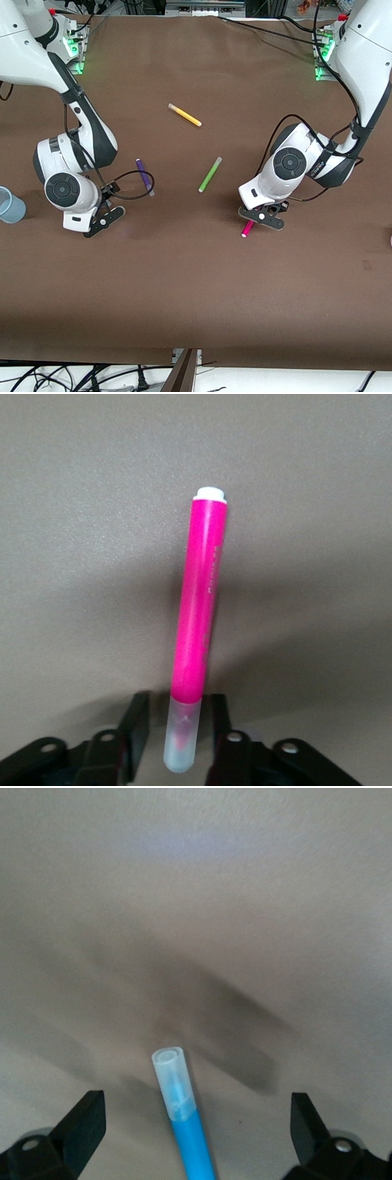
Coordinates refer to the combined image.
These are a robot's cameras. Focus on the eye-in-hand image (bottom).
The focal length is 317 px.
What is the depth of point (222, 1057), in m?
0.157
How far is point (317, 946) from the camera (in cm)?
13.5
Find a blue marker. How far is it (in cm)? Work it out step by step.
Pixel: (193, 1143)
Endpoints: (169, 1119), (198, 1112)
Size in pixels = √((198 - 169)² + (1119 - 1112)²) = 30 px
True size ≈ 1.6 cm
Distance from the camera = focal length · true size / size in pixels = 317 · 1.6 / 30 = 16.9 cm
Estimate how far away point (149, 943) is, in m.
0.140
